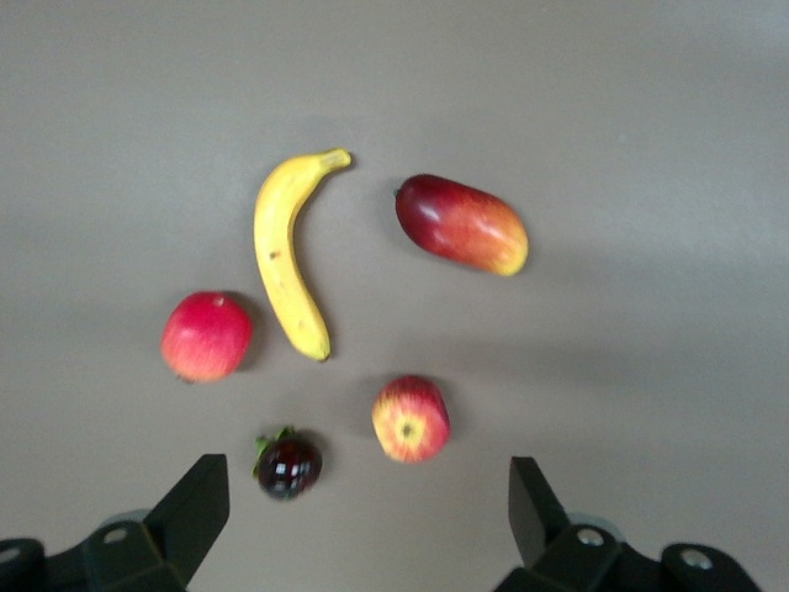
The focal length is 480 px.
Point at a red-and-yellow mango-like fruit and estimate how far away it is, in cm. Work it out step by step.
Pixel: (456, 221)
Edge pixels: (395, 201), (528, 246)
Size in pixels = sqrt((528 - 395)**2 + (246 - 201)**2) = 140 px
Physical size ~ 11.7 cm
Distance = focal length * physical size / size in pixels = 480 * 11.7 / 140 = 40.1 cm
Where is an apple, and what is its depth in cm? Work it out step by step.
Pixel: (409, 410)
Edge pixels: (397, 379), (423, 460)
Size in pixels = sqrt((423 - 397)**2 + (460 - 379)**2) = 85 px
Physical size ~ 7.3 cm
Distance = focal length * physical size / size in pixels = 480 * 7.3 / 85 = 41.2 cm
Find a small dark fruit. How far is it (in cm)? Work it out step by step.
Pixel: (289, 465)
Edge pixels: (258, 480), (312, 444)
Size in pixels = sqrt((312 - 258)**2 + (480 - 444)**2) = 65 px
Physical size ~ 5.8 cm
Distance = focal length * physical size / size in pixels = 480 * 5.8 / 65 = 42.8 cm
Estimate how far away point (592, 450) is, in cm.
46.4
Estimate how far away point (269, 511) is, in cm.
49.5
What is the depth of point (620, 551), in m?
0.10
